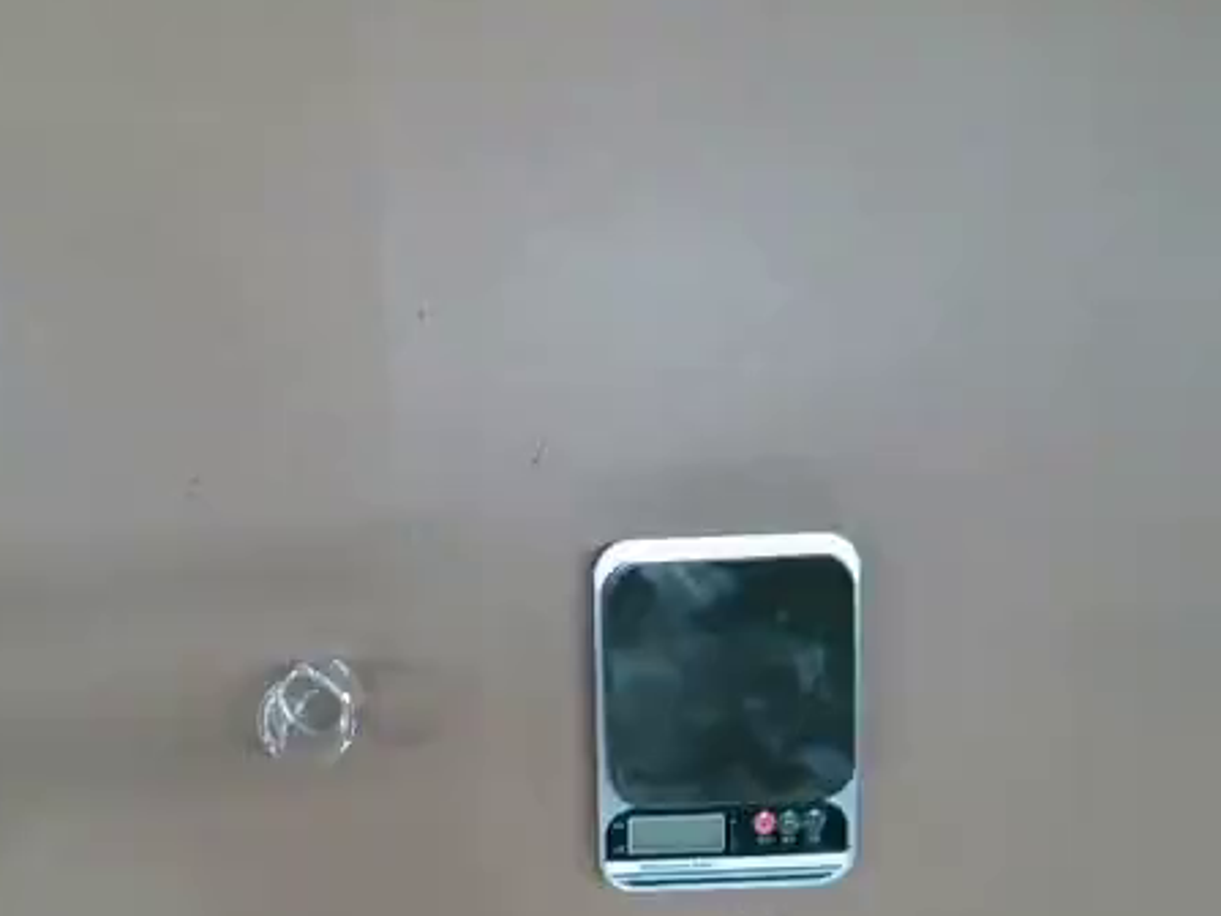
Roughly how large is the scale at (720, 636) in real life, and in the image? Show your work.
True size ≈ 20.0 cm
Opposite edges: (727, 538), (727, 884)
Size in the image = 884 - 538 = 346 px
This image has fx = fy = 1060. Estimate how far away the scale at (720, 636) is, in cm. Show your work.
Distance from the camera = focal length * true size / size in the image = 1060 * 20.0 / 346 = 61.3 cm
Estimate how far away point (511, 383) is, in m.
0.580
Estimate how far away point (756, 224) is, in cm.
56.8
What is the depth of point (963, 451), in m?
0.586
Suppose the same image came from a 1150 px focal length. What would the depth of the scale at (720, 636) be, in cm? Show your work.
Distance from the camera = focal length * true size / size in the image = 1150 * 20.0 / 346 = 66.5 cm
